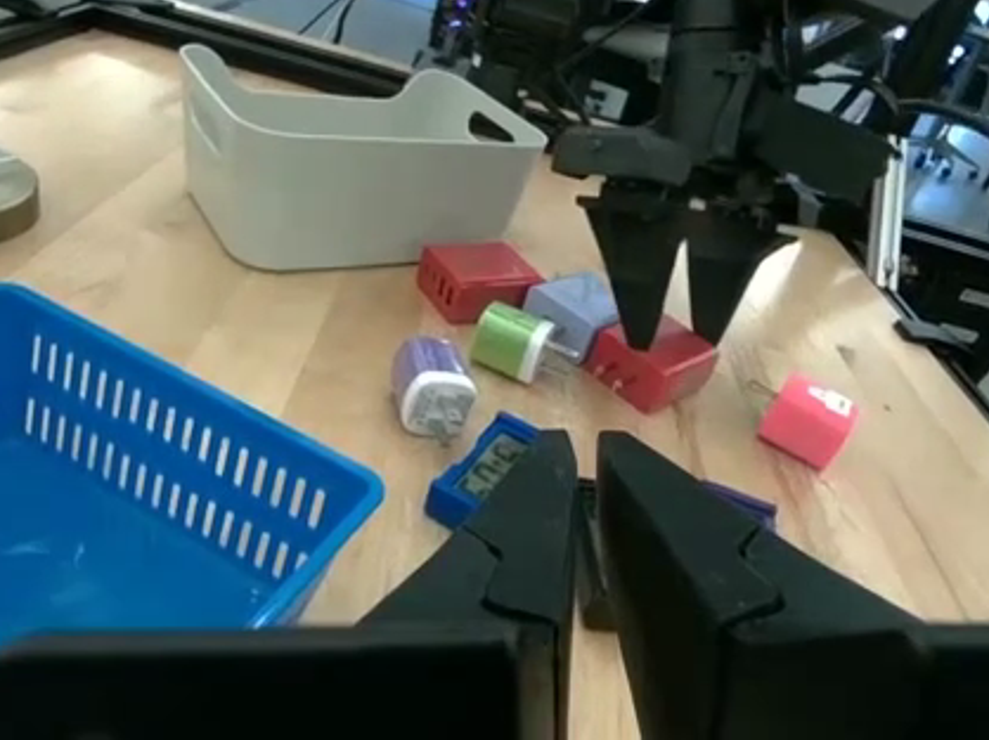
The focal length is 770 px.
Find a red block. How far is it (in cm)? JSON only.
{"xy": [658, 374], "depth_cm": 41.5}
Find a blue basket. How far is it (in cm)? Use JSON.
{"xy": [13, 483], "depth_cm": 27.5}
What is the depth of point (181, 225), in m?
0.473
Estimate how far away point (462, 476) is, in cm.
32.5
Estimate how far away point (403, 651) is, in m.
0.035
